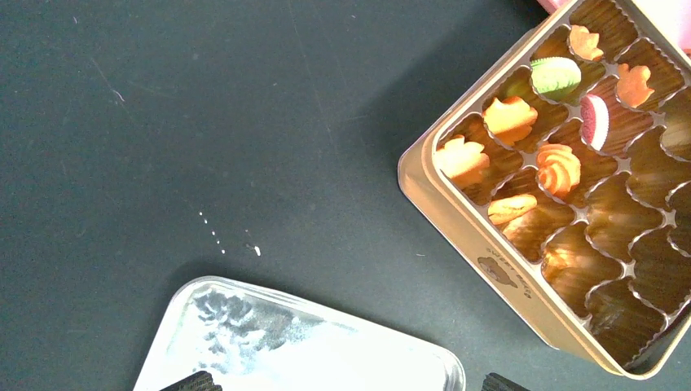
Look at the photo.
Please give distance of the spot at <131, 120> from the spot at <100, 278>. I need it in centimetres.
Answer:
About 9.5 centimeters
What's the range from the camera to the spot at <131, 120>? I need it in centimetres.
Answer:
About 21.2 centimeters
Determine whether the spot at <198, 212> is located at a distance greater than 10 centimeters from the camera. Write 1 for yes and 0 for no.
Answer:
1
